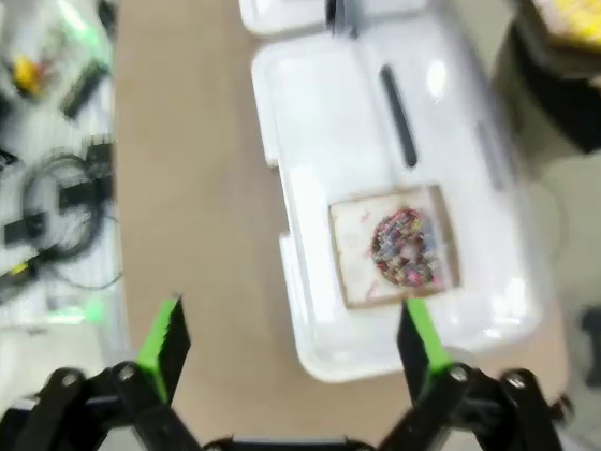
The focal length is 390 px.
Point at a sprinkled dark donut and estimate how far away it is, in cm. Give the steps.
Position in the image: (402, 246)
Edge pixels: (399, 210), (406, 286)
Size in the image = √((406 - 399)² + (286 - 210)²) = 76 px
Actual size ≈ 9.0 cm
Distance from the camera = focal length × actual size / size in the image = 390 × 9.0 / 76 = 46.2 cm
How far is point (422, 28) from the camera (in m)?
0.532
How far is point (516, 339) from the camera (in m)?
0.407
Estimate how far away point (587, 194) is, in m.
1.263
